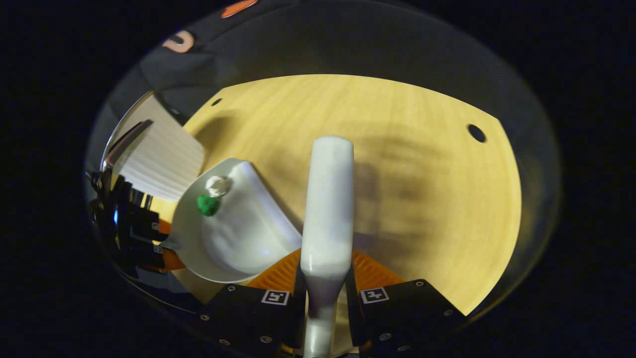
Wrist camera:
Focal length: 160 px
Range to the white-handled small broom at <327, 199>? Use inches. 4.4 inches
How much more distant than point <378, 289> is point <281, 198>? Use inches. 6.0 inches
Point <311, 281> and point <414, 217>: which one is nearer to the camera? point <311, 281>
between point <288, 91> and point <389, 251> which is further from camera point <288, 91>
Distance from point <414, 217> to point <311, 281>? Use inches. 5.8 inches
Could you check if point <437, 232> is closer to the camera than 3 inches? no
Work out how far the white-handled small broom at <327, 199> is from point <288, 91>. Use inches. 14.6 inches
